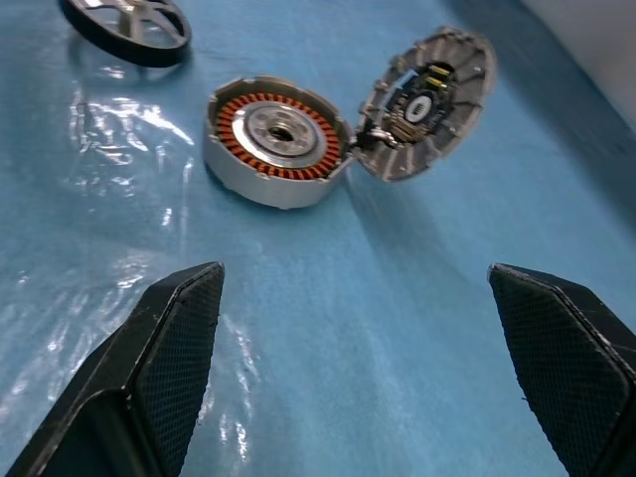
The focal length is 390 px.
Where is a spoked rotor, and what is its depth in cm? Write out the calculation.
Position in the image: (123, 24)
Opposite edges: (80, 33), (191, 33)
Span in the image = 191 − 80 = 111 px
Physical span ≈ 7.4 cm
Distance from the camera = focal length × physical span / span in the image = 390 × 7.4 / 111 = 26.0 cm
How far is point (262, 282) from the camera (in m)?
0.212
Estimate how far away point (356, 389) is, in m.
0.195
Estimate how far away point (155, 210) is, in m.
0.215
